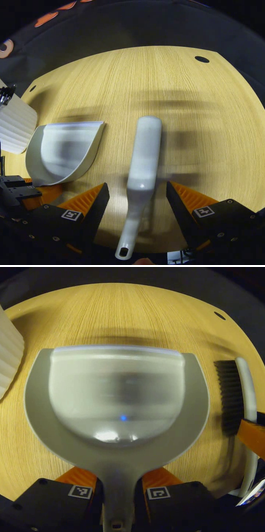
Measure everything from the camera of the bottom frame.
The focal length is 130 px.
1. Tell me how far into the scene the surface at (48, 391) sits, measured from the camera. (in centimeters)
Depth: 13.0 centimeters.
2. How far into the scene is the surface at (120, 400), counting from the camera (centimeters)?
It's about 14.5 centimeters away.
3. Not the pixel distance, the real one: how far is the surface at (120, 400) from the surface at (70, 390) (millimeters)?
About 61 millimeters apart.
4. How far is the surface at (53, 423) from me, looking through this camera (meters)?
I'd estimate 0.116 meters.
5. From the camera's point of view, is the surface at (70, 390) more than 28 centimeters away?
No
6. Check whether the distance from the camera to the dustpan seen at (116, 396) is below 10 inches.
Yes
